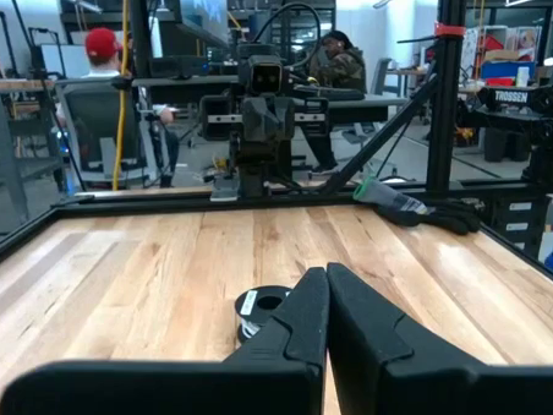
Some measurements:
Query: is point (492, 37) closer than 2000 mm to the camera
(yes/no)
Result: No.
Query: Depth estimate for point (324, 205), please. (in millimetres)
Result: 719 mm.
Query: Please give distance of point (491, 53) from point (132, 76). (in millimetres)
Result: 4302 mm.
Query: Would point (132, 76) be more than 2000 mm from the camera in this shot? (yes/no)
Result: No.
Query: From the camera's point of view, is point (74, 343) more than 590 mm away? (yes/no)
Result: No.
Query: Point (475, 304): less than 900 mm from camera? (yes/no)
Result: Yes.
